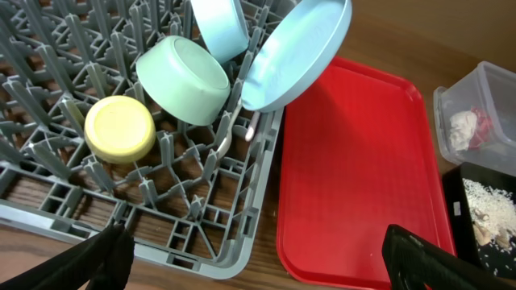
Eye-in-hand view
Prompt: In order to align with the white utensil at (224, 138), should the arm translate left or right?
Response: Left.

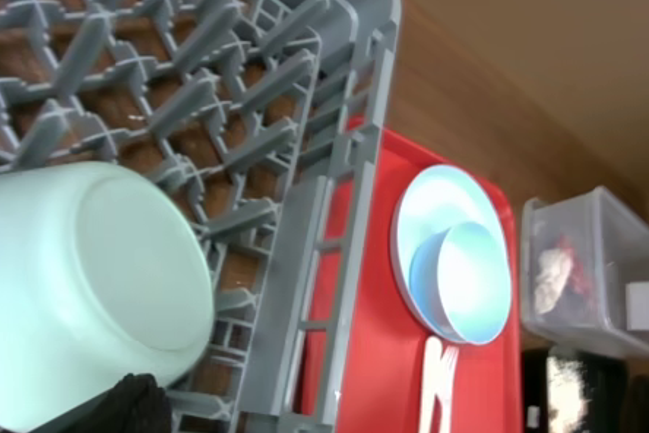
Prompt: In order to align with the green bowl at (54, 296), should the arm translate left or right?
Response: Left.

